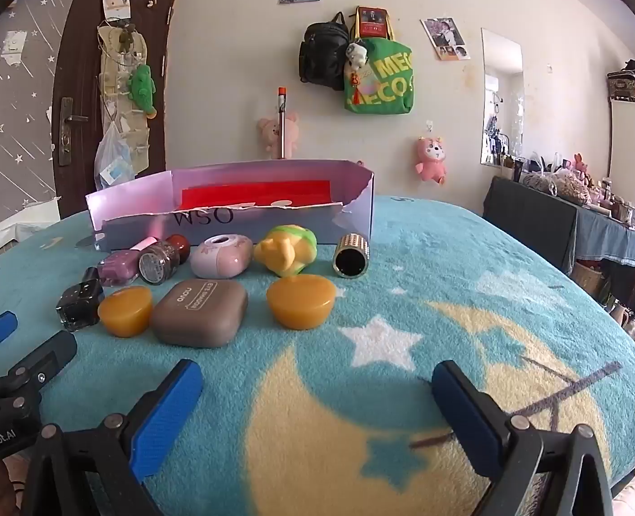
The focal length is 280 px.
Q1. Distance from camera to the yellow-green toy seen at x=287, y=251: does it exceed 3 in? Return JSON.
A1. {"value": true}

Q2. What's the range from the camera to the studded cylinder seen at x=352, y=255 (inches)? A rough figure will do. Return JSON.
A2. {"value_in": 8}

Q3. For this image, is the camera closer to the torn purple cardboard box seen at x=352, y=215 or not, when compared with the pink oval case seen at x=222, y=255? Return JSON.
A3. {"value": false}

Q4. What is the depth value of the brown case seen at x=201, y=311 (inches)? A rough figure will do. Return JSON.
A4. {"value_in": 5}

Q5. Depth of the glitter jar seen at x=161, y=260 minus depth of the black nail-polish bottle seen at x=79, y=303 (inches)? A rough figure will do. Return JSON.
A5. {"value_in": 2}

Q6. Determine whether the pink bottle seen at x=120, y=267 is positioned at a distance of less than 4 in from the camera. Return JSON.
A6. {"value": false}

